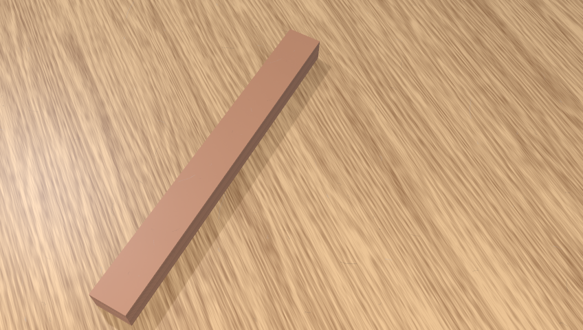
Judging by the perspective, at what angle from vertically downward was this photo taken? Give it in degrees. 32 degrees
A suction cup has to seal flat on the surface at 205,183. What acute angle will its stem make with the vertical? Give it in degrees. 0 degrees
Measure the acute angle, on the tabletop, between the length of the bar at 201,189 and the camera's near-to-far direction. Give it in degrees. 25 degrees
